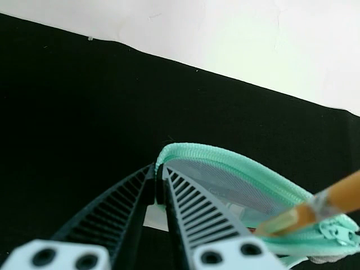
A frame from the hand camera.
### Please tell me the depth of pixel [267, 158] as seen from the camera. Reply in plain English.
It's roughly 26.8cm from the lens.

### Tell me the distance from the camera to pixel [67, 194]. Reply in plain English.
Its depth is about 23.3cm.

### Out of pixel [166, 62] and pixel [223, 245], which is closer in? Reply in plain English.
It's pixel [223, 245].

### is the camera less than 42cm away from pixel [165, 112]
(yes/no)
Yes.

### Work out whether pixel [186, 198] or pixel [19, 172] is the more distant one. Reply in plain English.
Pixel [19, 172] is the farther one.

### Not the pixel distance, the real one: how far is pixel [223, 245] from pixel [67, 194]? Reply in plain English.
Somewhere around 19.5cm.

